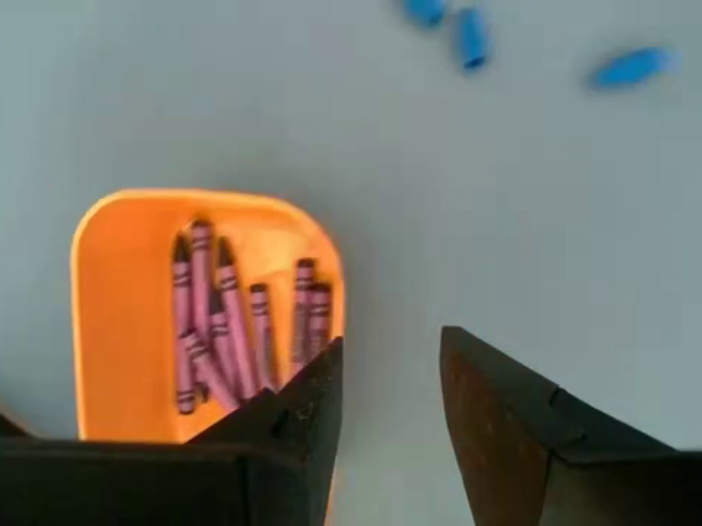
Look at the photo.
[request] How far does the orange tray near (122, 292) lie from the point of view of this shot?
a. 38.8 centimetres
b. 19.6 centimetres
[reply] b
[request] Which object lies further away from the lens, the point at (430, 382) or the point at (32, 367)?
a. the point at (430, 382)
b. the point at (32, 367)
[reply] b
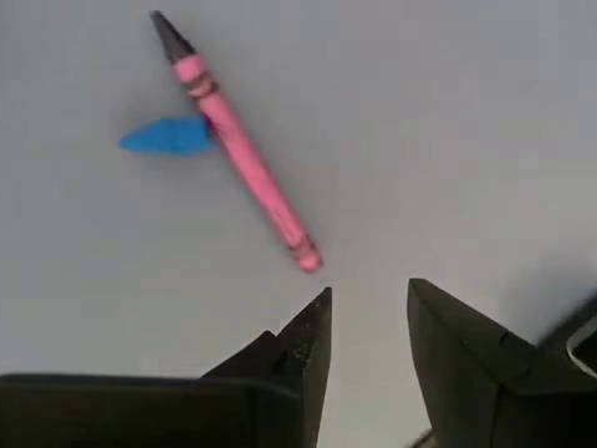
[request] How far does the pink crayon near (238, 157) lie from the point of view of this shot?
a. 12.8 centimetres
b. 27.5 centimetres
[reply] a
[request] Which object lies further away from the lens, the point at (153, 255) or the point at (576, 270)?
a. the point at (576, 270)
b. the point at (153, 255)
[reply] a
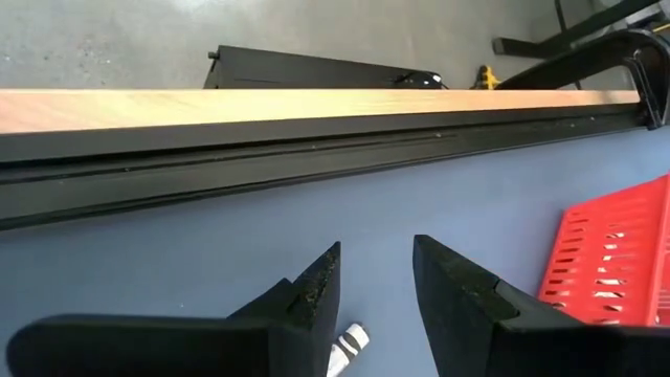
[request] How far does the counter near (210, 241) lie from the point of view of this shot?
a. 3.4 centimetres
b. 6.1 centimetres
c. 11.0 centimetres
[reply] c
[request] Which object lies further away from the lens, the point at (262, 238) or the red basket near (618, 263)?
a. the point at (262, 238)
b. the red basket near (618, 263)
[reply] b
